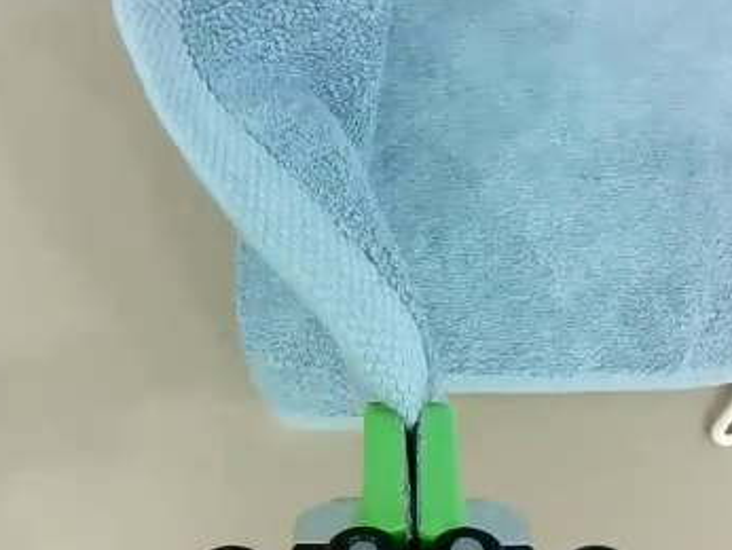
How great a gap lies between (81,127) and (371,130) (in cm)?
10.1

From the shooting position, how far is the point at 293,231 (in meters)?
0.15

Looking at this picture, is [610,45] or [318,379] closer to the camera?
[610,45]

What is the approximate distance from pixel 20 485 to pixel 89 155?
0.470 ft

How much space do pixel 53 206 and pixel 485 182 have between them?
0.15 metres

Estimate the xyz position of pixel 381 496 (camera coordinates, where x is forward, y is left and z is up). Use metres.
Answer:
(0.122, -0.003, -0.036)

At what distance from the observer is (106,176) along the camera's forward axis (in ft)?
0.83

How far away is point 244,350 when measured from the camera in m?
0.27

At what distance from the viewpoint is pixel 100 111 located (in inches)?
9.73

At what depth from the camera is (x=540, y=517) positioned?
302mm

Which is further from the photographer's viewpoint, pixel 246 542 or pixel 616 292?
pixel 246 542

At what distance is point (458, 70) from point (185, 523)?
0.673 feet

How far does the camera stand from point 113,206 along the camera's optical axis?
25.7cm

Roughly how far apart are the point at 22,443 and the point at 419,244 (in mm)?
177

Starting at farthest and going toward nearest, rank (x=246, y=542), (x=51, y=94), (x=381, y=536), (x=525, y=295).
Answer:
(x=246, y=542) → (x=525, y=295) → (x=51, y=94) → (x=381, y=536)

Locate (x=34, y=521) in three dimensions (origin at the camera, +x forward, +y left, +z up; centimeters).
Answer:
(29.5, 14.2, -10.5)

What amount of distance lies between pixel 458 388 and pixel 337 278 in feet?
0.48

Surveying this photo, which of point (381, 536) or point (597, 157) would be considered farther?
point (597, 157)

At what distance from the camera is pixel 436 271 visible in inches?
10.55

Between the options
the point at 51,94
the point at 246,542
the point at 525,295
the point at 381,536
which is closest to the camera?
the point at 381,536

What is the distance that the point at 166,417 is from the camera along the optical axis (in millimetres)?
282

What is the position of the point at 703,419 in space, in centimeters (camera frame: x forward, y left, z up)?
(29.3, -14.0, -6.1)

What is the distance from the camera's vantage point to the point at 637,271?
0.27 meters
